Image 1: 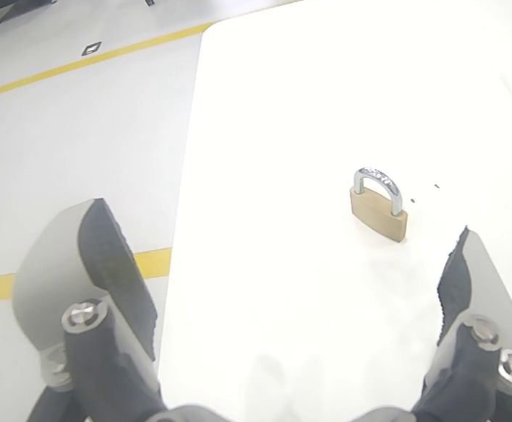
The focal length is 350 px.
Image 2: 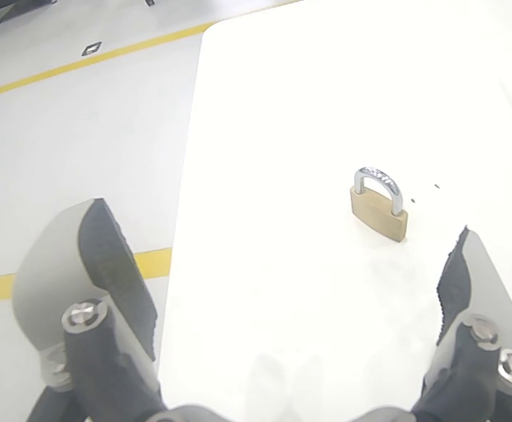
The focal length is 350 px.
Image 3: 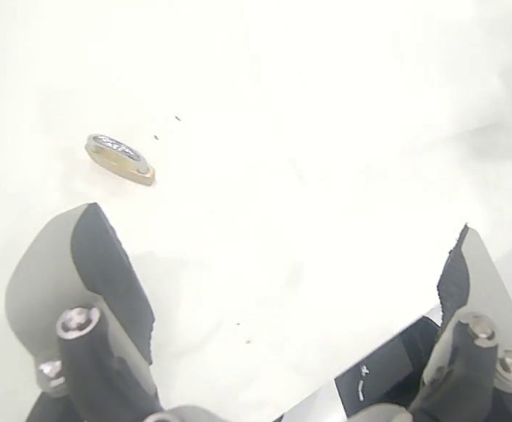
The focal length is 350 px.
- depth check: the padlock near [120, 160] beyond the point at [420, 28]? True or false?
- False.
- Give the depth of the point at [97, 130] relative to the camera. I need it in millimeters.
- The distance between the lens and the point at [97, 130] is 271 millimetres.
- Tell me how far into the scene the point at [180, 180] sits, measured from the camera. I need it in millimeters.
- Relative to the camera, the point at [180, 180] sits at a depth of 284 millimetres.
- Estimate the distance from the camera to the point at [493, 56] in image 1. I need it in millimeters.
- The range from the camera to the point at [493, 56] in image 1 is 320 millimetres.
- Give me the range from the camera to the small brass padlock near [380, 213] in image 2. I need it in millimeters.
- The camera sees the small brass padlock near [380, 213] in image 2 at a depth of 243 millimetres.
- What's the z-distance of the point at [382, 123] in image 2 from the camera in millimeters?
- The camera is separated from the point at [382, 123] in image 2 by 317 millimetres.
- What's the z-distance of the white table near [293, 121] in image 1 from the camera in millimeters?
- Measured from the camera, the white table near [293, 121] in image 1 is 353 millimetres away.
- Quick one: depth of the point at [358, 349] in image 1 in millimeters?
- The range from the camera to the point at [358, 349] in image 1 is 220 millimetres.
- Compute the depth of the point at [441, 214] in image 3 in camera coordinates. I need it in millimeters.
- The point at [441, 214] in image 3 appears at a camera distance of 351 millimetres.
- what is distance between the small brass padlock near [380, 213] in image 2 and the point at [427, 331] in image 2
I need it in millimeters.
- Between the small brass padlock near [380, 213] in image 2 and the point at [427, 331] in image 2, the distance is 85 millimetres.
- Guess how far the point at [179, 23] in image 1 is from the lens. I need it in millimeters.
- The estimated depth of the point at [179, 23] in image 1 from the camera is 2296 millimetres.
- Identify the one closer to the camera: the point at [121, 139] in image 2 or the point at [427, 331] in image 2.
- Of the point at [427, 331] in image 2 and the point at [121, 139] in image 2, the one nearer the lens is the point at [427, 331] in image 2.
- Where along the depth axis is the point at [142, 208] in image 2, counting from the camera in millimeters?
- The point at [142, 208] in image 2 sits 1457 millimetres from the camera.
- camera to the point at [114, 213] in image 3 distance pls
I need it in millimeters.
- The depth at the point at [114, 213] in image 3 is 268 millimetres.
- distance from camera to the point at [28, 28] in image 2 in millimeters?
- The photo places the point at [28, 28] in image 2 at a depth of 3254 millimetres.
